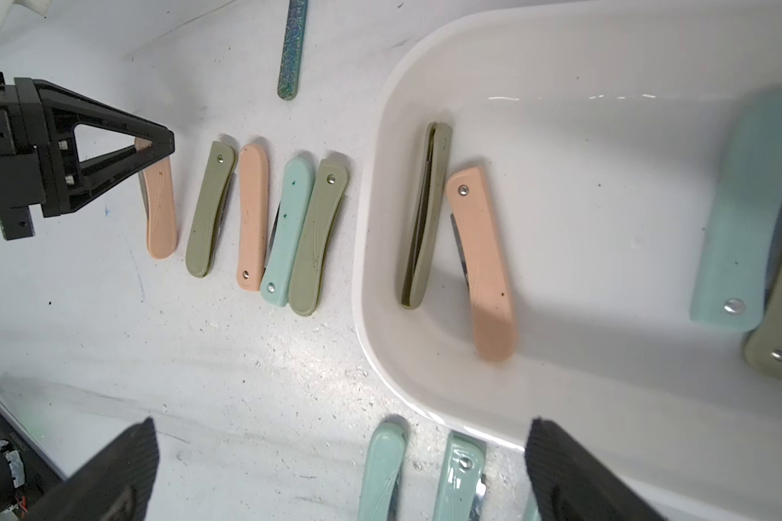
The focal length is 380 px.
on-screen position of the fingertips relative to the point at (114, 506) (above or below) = above
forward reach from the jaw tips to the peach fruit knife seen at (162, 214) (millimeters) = 224
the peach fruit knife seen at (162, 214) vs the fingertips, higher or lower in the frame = higher
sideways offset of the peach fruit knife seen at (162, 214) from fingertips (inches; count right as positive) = -6
